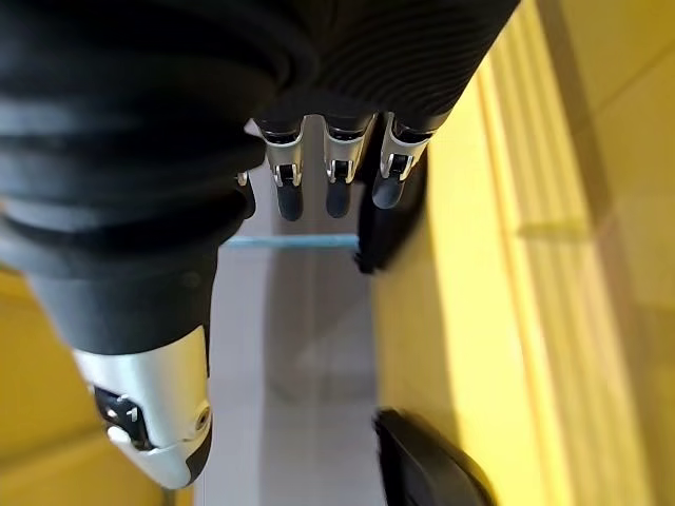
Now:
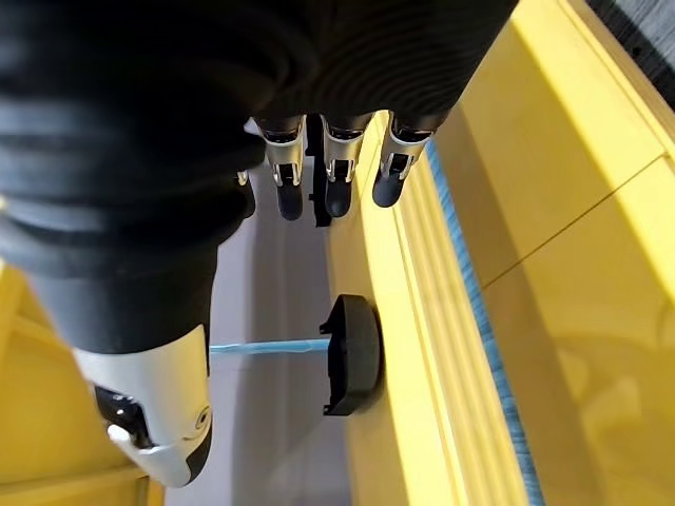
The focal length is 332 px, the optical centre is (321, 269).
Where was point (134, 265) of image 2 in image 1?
on the gripper
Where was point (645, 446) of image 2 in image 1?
out of view
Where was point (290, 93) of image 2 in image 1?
on the gripper
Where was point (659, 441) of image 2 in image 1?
out of view
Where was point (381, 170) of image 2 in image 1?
on the gripper
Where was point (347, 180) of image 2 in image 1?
on the gripper
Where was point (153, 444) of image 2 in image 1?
on the gripper
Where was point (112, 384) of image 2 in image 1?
on the gripper
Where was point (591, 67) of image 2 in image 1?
out of view
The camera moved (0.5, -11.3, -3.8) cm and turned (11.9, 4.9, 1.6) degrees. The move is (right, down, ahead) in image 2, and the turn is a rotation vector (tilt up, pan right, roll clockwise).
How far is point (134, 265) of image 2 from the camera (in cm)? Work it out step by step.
Match in image 1: it moves with the camera, so can't triangulate
Estimated depth ≈ 5.6 cm
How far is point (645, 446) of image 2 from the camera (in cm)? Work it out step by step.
Match in image 1: out of view, so can't triangulate
Estimated depth ≈ 40.4 cm
